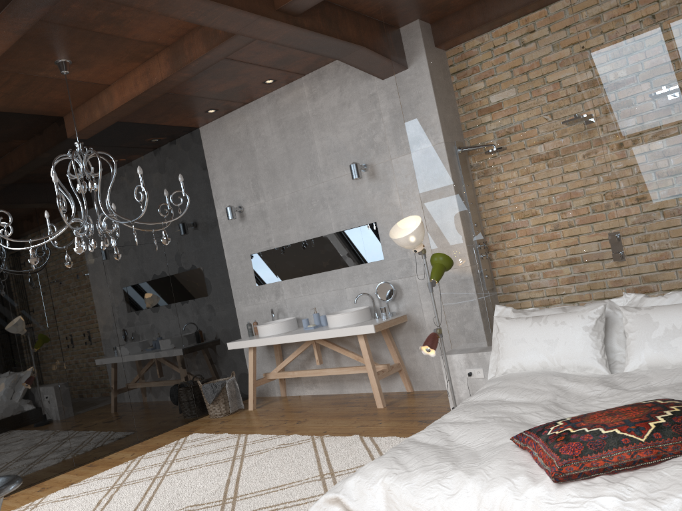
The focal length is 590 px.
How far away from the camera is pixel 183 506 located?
3.79 metres

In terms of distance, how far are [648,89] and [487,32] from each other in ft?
3.91

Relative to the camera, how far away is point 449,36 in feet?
14.6

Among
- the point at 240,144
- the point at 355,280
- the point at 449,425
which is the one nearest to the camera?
the point at 449,425

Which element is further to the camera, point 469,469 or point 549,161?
point 549,161

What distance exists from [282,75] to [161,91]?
1356 mm

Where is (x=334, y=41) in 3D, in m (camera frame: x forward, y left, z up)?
(4.64, 0.05, 1.68)

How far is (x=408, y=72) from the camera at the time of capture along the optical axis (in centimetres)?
470

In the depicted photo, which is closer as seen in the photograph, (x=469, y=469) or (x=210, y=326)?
(x=469, y=469)

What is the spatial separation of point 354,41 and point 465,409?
3.06m

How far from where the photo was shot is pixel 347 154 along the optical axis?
5925mm

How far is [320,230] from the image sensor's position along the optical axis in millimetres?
6252

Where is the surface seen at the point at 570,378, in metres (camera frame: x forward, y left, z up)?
(3.37, -1.31, -0.70)

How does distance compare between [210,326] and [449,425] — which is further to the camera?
[210,326]

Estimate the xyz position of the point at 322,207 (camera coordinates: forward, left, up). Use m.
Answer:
(6.20, 0.19, 0.51)

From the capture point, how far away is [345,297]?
6.14 meters

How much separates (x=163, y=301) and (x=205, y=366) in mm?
902

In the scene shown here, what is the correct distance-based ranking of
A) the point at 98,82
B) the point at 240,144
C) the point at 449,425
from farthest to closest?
the point at 240,144, the point at 98,82, the point at 449,425

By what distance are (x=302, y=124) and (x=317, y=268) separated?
5.05ft

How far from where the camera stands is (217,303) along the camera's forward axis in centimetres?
700

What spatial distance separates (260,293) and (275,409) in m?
1.39

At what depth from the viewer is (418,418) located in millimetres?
4760

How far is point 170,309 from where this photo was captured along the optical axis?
649cm
